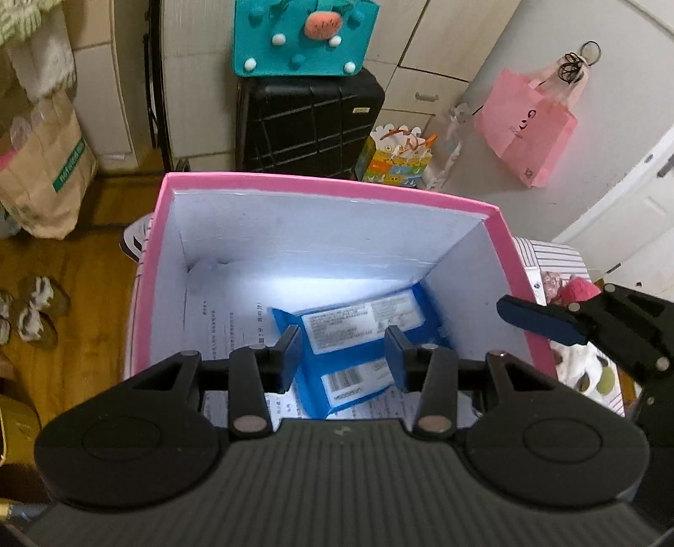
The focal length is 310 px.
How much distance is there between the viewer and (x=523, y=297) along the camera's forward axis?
172 mm

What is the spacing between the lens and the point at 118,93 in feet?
2.27

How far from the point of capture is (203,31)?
1.869 ft

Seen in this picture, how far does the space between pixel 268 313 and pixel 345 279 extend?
6.7 centimetres

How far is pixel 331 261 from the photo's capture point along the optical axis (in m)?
0.23

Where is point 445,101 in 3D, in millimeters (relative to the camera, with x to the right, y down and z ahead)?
(407, -616, 1063)

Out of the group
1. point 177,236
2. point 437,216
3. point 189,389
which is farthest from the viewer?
point 437,216

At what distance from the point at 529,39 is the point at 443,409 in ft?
3.84

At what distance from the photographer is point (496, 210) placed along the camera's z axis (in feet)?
0.63

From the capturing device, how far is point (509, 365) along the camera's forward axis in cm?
8.6

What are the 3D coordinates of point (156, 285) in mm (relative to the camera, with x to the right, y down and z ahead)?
(-80, 11, 120)

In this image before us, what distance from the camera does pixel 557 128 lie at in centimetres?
65.3

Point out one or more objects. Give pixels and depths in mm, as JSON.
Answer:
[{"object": "pink box", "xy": [329, 189], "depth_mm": 161}]

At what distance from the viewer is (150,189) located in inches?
37.99

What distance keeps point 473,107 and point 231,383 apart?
1235mm

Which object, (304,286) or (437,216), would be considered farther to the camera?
(304,286)

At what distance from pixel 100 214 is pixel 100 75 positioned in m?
0.48

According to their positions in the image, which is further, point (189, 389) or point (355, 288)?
point (355, 288)
